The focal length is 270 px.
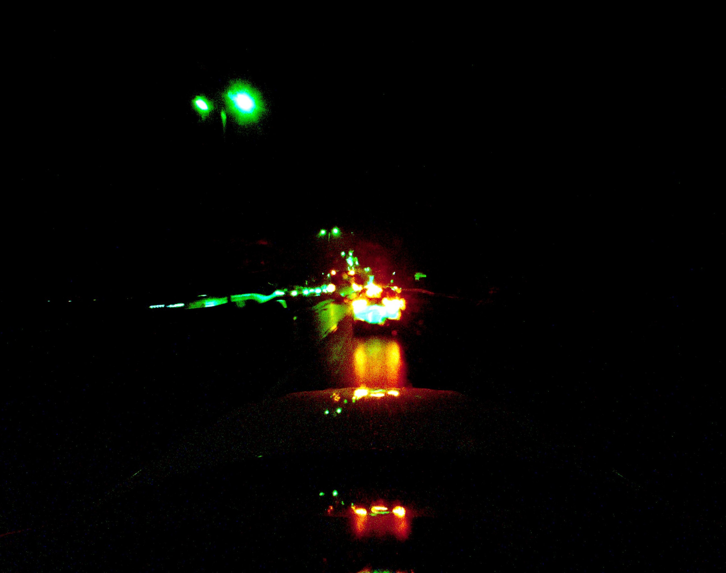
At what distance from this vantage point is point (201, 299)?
20474 millimetres

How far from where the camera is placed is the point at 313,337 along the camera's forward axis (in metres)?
8.14

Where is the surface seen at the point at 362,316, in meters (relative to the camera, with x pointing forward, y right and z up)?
(9.11, -0.19, -1.05)

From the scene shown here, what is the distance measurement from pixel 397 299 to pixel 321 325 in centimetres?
318

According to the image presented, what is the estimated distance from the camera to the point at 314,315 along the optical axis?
1462 cm

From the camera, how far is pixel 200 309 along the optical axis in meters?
10.1

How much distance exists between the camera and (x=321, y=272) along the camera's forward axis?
4264cm

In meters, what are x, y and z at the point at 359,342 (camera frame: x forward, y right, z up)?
(7.36, -0.23, -1.53)

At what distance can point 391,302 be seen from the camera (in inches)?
363

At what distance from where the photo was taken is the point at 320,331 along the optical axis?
9.02 m

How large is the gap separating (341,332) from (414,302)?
31.8 m

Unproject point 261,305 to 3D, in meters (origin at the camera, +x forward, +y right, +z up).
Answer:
(15.72, -6.16, -1.16)

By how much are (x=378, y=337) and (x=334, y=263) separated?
35.5m

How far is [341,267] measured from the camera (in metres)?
43.3

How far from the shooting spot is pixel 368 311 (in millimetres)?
9134
